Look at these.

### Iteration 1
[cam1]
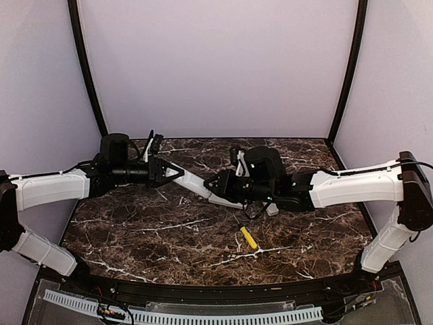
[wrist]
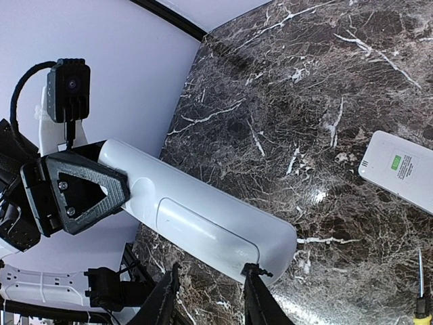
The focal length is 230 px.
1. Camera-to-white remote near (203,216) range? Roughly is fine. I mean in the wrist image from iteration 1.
I'd estimate 0.12 m.

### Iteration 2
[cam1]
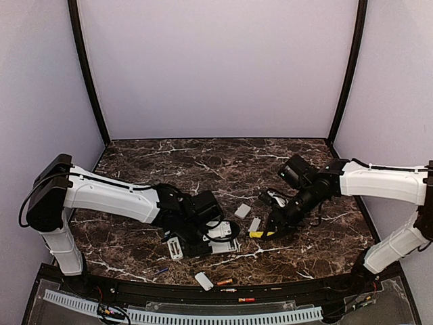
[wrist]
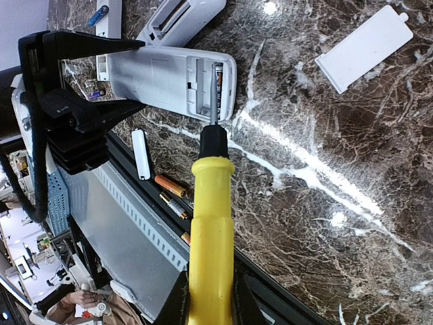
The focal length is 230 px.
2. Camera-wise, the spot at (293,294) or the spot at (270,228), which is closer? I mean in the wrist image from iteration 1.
It's the spot at (270,228).
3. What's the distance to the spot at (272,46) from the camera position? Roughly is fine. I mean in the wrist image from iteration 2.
Depth: 0.14 m.
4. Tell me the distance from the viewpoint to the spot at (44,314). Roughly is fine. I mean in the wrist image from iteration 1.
It's about 0.47 m away.
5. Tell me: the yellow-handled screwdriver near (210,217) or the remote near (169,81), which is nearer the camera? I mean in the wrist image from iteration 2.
I'd say the yellow-handled screwdriver.
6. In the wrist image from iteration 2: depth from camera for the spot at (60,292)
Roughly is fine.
Approximately 0.71 m.
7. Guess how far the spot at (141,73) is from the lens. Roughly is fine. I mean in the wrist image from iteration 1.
I'd say 0.63 m.
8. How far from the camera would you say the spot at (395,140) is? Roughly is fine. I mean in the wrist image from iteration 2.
Close to 0.11 m.
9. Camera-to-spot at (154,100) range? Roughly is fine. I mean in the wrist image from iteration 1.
It's about 0.66 m away.
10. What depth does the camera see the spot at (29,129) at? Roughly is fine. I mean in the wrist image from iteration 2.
Around 0.09 m.
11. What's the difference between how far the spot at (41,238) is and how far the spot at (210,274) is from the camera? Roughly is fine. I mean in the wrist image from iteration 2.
It's 2.52 m deeper.
